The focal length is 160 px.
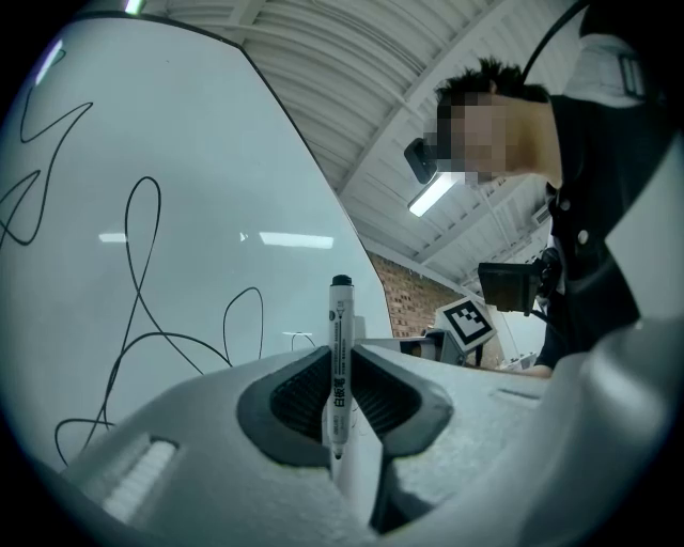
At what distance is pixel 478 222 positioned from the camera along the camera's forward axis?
6.258ft

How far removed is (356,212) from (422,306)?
152.2 cm

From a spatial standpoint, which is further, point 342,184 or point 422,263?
point 422,263

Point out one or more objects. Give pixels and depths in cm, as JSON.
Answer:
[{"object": "marker", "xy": [339, 353], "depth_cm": 9.6}]

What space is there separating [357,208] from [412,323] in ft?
4.950

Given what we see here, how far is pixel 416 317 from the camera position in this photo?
1.792 m

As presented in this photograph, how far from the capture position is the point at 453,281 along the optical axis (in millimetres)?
3451

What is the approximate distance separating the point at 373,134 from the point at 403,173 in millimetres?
539

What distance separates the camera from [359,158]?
4.598 ft

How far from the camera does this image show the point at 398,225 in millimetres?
2173

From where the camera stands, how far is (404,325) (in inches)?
63.10

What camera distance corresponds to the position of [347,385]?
0.308 feet

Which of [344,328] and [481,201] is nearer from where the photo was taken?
[344,328]

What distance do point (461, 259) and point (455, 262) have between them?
0.127m

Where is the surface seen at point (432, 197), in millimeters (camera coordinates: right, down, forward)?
(827, -699, 1302)

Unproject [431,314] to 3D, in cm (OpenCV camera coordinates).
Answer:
(123.0, 59.0, 204.5)

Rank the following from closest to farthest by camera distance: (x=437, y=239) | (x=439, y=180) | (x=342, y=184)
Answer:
(x=439, y=180) < (x=342, y=184) < (x=437, y=239)

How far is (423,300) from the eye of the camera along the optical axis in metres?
2.109
